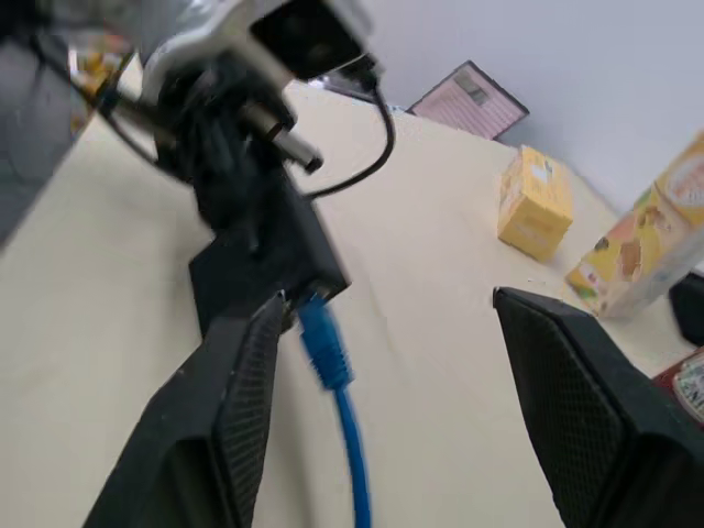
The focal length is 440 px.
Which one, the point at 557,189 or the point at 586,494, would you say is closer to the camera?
the point at 586,494

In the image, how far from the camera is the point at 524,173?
1.731ft

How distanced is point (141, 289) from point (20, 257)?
68mm

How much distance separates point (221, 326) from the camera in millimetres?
78

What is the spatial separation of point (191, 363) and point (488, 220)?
502 millimetres

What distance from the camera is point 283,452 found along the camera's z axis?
21.2cm

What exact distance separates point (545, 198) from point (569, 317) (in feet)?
1.463

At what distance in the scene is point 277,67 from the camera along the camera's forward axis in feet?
0.656

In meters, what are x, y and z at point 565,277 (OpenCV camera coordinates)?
(0.239, 0.016, 0.475)

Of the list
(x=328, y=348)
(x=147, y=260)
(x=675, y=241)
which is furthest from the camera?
(x=675, y=241)

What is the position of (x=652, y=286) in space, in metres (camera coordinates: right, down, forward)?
(0.293, 0.022, 0.413)

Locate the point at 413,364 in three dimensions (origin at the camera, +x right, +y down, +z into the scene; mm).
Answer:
(43, 68, 291)

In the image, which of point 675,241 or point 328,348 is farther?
point 675,241

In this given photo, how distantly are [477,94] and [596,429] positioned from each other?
1.090m

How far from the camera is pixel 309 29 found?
18.4cm

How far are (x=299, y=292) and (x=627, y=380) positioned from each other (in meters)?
0.104

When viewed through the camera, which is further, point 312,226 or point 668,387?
point 668,387

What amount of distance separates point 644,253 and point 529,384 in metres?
0.403

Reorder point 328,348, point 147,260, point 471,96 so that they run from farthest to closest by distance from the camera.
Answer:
1. point 471,96
2. point 147,260
3. point 328,348

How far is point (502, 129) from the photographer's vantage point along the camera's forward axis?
938mm

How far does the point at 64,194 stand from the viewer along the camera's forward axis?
291 millimetres

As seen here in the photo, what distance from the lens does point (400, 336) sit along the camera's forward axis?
1.010ft

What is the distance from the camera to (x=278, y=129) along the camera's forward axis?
0.199 m
